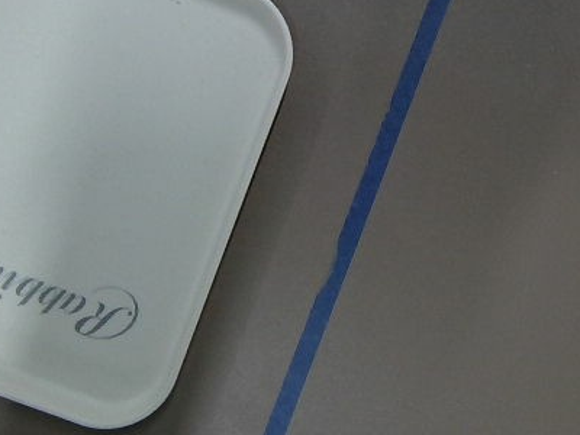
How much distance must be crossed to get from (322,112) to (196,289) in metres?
0.108

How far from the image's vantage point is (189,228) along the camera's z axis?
13.30 inches

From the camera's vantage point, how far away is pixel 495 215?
0.333m

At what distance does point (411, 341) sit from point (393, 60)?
143 mm

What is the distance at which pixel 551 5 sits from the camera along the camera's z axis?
0.322 meters

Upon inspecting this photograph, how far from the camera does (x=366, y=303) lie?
13.40 inches

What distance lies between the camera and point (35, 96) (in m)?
0.336

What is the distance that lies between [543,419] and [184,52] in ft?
0.850

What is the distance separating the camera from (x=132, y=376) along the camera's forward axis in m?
0.345

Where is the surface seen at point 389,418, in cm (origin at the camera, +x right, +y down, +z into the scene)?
(5.1, 10.2, 34.5)

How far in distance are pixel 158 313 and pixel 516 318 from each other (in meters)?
0.180

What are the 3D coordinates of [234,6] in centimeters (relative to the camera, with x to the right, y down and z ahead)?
(-2.8, -10.4, 32.7)

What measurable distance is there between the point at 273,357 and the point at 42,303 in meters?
0.116

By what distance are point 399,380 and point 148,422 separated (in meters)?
0.127

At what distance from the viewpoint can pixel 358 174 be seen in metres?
0.335

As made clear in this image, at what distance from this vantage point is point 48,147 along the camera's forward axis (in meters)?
0.338

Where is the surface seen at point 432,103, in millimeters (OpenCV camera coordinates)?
(72, -57, 330)

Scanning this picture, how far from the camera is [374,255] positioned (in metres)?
0.338
